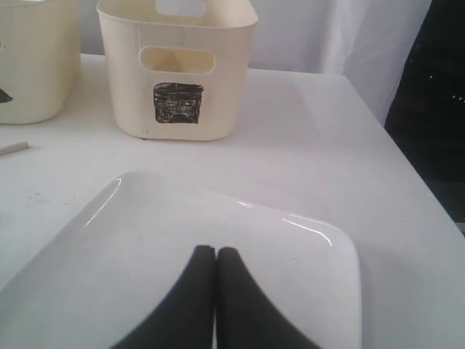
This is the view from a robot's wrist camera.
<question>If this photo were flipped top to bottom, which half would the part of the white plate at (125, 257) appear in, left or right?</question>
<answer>left</answer>
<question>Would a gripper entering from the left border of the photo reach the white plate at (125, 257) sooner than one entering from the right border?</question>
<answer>yes</answer>
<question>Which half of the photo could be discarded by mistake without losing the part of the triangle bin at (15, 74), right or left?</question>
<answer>right</answer>
